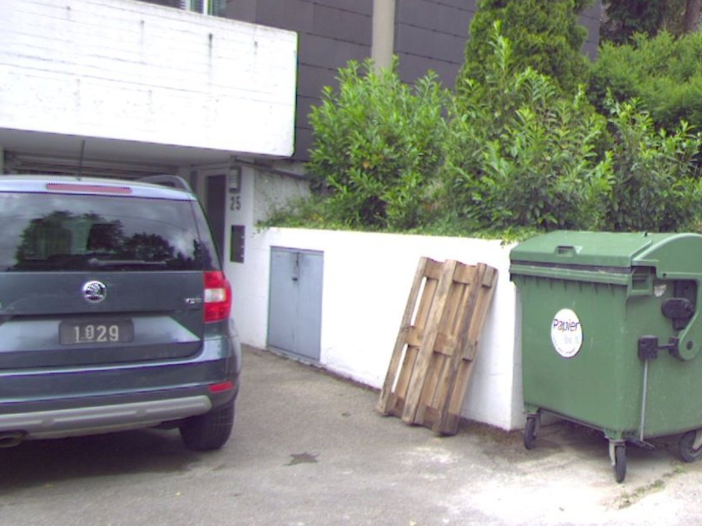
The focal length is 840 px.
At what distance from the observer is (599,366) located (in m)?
4.91

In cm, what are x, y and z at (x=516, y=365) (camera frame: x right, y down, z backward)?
(119, 71, -592)

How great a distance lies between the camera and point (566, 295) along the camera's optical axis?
5201 millimetres

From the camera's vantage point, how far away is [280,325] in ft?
30.5

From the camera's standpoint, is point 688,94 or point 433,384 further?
point 688,94

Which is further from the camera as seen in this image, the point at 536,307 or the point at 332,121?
the point at 332,121

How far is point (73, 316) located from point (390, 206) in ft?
13.8

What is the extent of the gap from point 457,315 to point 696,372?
1.91 metres

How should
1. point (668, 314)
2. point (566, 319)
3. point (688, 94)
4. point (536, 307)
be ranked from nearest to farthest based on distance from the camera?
point (668, 314) → point (566, 319) → point (536, 307) → point (688, 94)

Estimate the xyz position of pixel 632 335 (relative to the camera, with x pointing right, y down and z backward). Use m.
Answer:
(1.64, 0.41, -4.74)

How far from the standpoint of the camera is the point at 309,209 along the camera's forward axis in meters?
9.25

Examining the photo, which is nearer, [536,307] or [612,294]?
[612,294]

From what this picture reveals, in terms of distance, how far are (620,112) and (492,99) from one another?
1.88 metres

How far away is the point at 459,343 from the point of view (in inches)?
234

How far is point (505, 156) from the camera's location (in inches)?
242

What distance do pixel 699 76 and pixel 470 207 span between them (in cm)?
303

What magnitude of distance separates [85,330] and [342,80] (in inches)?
199

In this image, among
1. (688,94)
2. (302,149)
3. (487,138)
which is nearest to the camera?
(487,138)

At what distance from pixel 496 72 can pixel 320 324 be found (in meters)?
3.18

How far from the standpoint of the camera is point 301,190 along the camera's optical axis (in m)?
10.2

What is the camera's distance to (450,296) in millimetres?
6413

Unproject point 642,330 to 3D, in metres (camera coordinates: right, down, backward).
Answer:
(1.70, 0.39, -4.73)

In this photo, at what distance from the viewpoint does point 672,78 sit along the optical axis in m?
8.84
